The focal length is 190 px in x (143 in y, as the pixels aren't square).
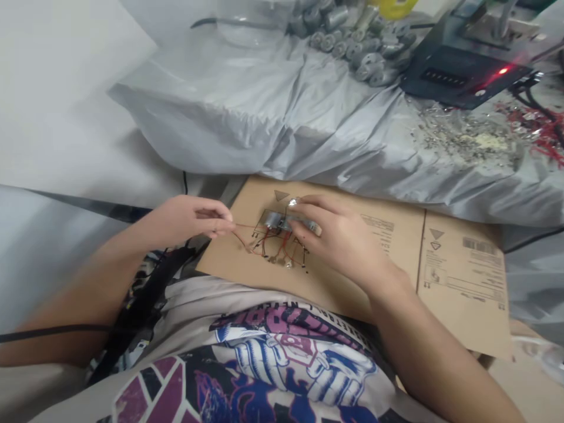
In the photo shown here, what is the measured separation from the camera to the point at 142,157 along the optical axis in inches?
15.84

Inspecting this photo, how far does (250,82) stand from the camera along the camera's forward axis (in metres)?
0.25

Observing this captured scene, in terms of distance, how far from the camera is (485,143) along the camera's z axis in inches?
11.38

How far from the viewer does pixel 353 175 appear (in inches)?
12.35

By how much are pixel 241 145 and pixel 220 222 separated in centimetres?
14.7

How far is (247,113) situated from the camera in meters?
0.23

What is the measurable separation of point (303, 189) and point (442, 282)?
320 millimetres

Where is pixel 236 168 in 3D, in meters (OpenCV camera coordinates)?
(-0.073, -0.090, 0.289)

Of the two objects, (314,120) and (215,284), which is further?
(215,284)

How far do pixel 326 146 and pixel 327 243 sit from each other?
16.3 cm

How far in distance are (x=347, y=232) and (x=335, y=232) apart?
0.01m

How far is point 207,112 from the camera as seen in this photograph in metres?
0.23

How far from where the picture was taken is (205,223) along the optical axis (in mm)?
235

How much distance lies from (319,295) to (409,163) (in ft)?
0.92

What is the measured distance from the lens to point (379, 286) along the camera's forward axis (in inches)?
7.78

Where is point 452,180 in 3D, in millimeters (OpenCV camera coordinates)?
(231, -57, 282)

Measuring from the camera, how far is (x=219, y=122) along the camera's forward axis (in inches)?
9.16

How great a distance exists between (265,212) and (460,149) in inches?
11.53

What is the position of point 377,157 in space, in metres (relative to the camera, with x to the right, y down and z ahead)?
(0.124, -0.094, 0.258)
